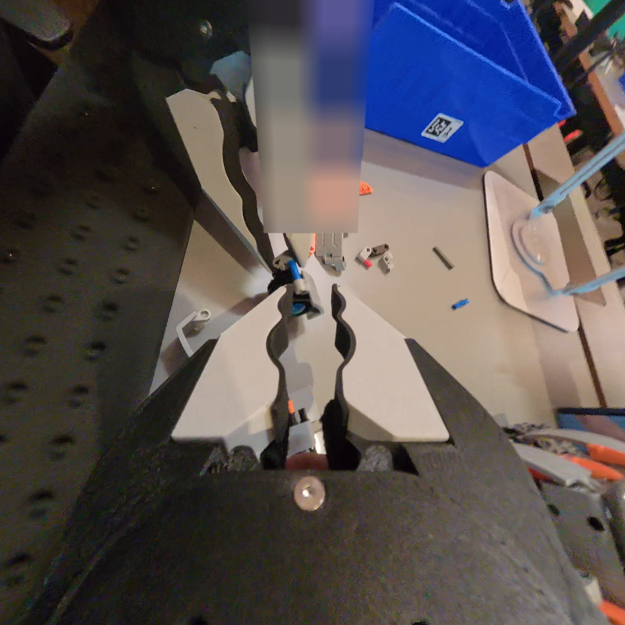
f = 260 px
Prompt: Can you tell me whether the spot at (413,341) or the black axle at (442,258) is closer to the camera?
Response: The spot at (413,341).

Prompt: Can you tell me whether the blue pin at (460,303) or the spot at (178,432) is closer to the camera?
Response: The spot at (178,432).

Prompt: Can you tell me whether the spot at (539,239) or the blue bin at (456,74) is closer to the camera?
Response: The blue bin at (456,74).

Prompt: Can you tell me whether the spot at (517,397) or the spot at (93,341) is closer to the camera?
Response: The spot at (93,341).

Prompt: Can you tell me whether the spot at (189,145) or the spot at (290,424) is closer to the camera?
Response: The spot at (189,145).

